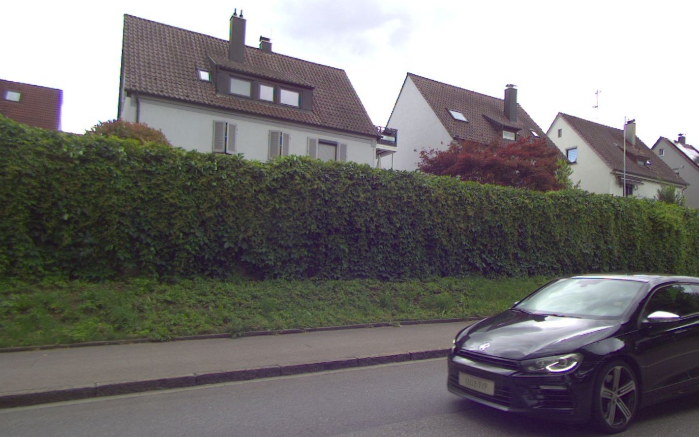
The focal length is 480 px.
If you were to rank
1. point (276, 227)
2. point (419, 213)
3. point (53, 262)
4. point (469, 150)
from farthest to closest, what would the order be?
point (469, 150) → point (419, 213) → point (276, 227) → point (53, 262)

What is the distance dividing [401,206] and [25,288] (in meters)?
8.60

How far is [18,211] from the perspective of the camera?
945cm

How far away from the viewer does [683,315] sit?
15.7 feet

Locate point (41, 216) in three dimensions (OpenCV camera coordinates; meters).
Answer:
(-5.89, -0.02, 9.67)

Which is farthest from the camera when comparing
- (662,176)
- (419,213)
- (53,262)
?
(662,176)

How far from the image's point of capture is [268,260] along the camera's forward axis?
11677 millimetres

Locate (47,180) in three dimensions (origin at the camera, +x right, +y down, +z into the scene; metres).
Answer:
(-5.78, -0.68, 9.70)

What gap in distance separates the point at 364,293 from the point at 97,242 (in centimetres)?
582

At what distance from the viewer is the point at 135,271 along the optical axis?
34.1ft

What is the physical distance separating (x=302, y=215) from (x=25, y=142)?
5.64 m

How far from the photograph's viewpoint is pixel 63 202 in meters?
9.77

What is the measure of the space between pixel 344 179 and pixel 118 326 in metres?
6.24

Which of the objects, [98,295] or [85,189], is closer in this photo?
[98,295]

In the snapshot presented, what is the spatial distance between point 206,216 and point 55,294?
10.8ft

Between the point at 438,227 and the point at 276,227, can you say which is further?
the point at 438,227

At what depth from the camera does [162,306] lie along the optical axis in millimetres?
9151

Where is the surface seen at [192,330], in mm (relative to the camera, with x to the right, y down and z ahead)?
(-2740, 1893, 8564)

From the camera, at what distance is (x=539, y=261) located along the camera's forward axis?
15.6 metres

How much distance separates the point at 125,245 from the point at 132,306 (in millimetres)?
1955

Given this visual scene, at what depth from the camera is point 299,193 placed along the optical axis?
12.1 meters

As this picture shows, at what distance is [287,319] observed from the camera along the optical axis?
9.47m

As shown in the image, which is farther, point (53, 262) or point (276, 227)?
point (276, 227)
